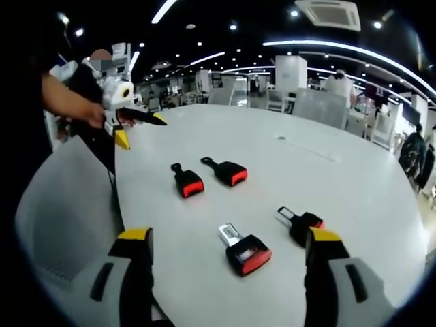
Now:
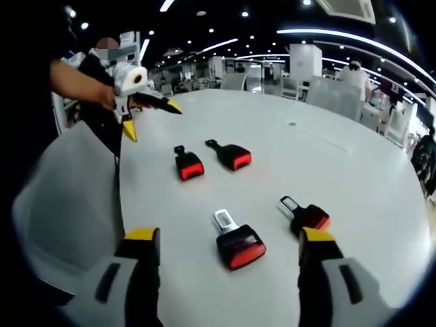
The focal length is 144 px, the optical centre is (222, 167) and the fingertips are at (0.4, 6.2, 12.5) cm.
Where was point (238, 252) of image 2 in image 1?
[247, 259]
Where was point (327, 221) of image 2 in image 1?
[321, 225]
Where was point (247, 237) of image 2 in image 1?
[254, 245]
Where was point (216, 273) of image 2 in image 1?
[227, 280]
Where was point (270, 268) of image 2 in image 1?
[276, 272]
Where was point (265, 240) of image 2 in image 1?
[269, 247]
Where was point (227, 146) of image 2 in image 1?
[223, 163]
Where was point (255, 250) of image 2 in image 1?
[263, 256]
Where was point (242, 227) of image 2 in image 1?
[247, 237]
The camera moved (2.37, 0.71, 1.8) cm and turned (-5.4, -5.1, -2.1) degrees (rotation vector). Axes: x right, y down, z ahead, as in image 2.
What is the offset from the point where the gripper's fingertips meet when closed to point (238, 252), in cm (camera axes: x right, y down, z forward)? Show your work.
Same point in image 1: (247, 259)
Lens distortion: too large to triangulate
Estimated depth ≈ 13.8 cm
Right of the camera ≈ 1.8 cm
Down from the camera ≈ 9.4 cm
From the fingertips = (right, down, depth) - fingertips = (1.8, 9.4, 13.8) - (0.4, 6.2, 12.5) = (1.4, 3.2, 1.3) cm
Is that point where the fingertips would close? no
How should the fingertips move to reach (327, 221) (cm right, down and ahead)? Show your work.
Same point in image 1: (321, 225)
Lens distortion: too large to triangulate
Estimated depth ≈ 15.1 cm
Right of the camera ≈ 14.7 cm
Down from the camera ≈ 7.5 cm
From the fingertips = (right, down, depth) - fingertips = (14.7, 7.5, 15.1) - (0.4, 6.2, 12.5) = (14.3, 1.3, 2.6) cm
Is that point where the fingertips would close? no
